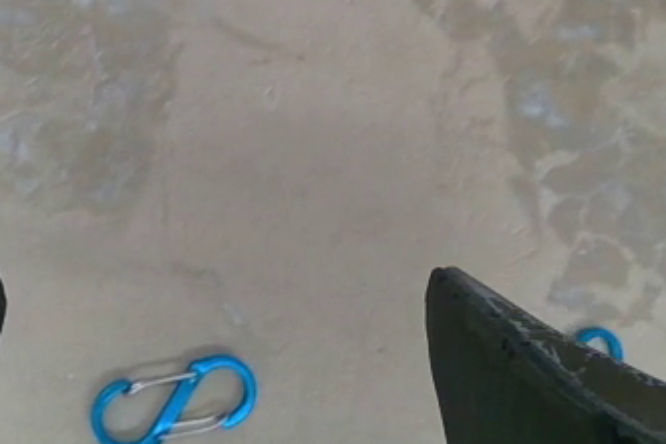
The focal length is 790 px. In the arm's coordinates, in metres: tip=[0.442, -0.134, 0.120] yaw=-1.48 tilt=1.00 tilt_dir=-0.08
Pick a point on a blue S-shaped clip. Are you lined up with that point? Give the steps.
Blue S-shaped clip: at (176, 400)
Going straight down, the gripper lands at: (139, 279)
Error right in the image ≈ 0.012 m
Error up in the image ≈ -0.037 m
Image right, in the arm's axes = (cos(yaw), sin(yaw)) = (cos(-1.48), sin(-1.48)) = (0.091, -0.996)
Image up, in the arm's axes = (-sin(yaw), cos(yaw)) = (0.996, 0.091)
Move = error right × image right + error up × image up = 0.012 × (0.091, -0.996) + (-0.037) × (0.996, 0.091) = (-0.036, -0.015) m
New position = tip + move = (0.442, -0.134) + (-0.036, -0.015) = (0.406, -0.149) m
Distance to move = √((-0.036)² + (-0.015)²) = 0.039 m
Lined up (within 0.02 m)? 0.039 ≥ 0.02, so no
